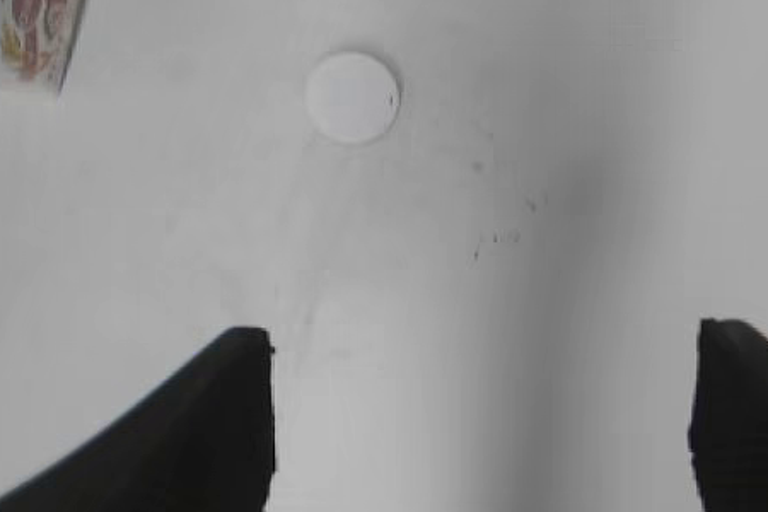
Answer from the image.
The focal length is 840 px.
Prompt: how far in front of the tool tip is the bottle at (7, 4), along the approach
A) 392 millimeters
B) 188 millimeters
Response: B)

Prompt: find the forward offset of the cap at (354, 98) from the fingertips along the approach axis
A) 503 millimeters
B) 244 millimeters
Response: B)

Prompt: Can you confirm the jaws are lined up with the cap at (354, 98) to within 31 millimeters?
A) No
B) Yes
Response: A)

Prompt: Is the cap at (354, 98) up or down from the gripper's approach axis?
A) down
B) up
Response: A)

